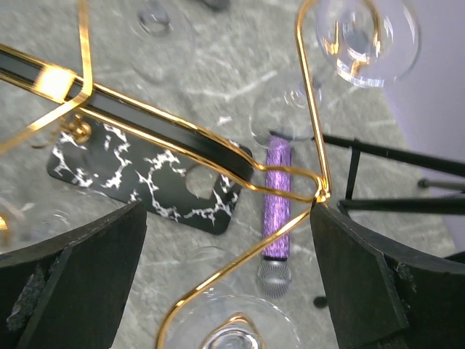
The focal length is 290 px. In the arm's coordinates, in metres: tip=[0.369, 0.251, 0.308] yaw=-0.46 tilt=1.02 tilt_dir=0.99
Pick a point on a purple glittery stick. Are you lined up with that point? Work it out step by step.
Purple glittery stick: pixel (277, 205)
Spot straight below the gripper: (199, 209)
Offset right in the picture ~ 0.112 m
Offset up in the picture ~ 0.006 m
Picture right, in the arm's axes = (cos(yaw), sin(yaw)) = (cos(-0.46), sin(-0.46)) = (0.896, -0.444)
Picture up, in the arm's axes = (-sin(yaw), cos(yaw)) = (0.444, 0.896)
Move = offset right * picture right + offset up * picture up = 0.112 * (0.896, -0.444) + 0.006 * (0.444, 0.896) = (0.103, -0.044) m
Goal = tip + move = (0.369, 0.251) + (0.103, -0.044) = (0.472, 0.207) m
Distance to move = sqrt(0.103**2 + (-0.044)**2) = 0.112 m
Lined up (within 0.02 m)? 0.112 >= 0.02, so no
